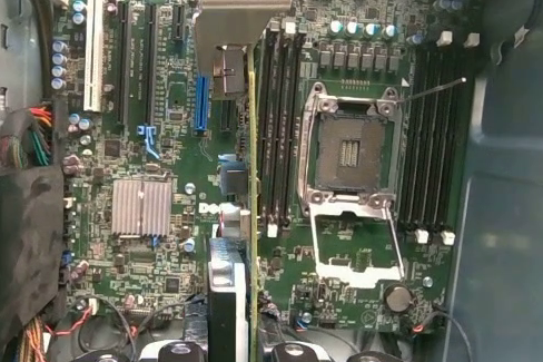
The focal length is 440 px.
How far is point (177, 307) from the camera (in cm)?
35.3
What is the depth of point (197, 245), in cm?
34.7
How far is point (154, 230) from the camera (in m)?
0.340
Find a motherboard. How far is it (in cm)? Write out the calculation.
Position in the image: (378, 30)
Opposite edges: (68, 129), (465, 134)
Apparent span = sqrt((465 - 68)**2 + (134 - 129)**2) = 397 px
Real span ~ 30.4 cm
Depth = focal length * real span / apparent span = 440 * 30.4 / 397 = 33.7 cm
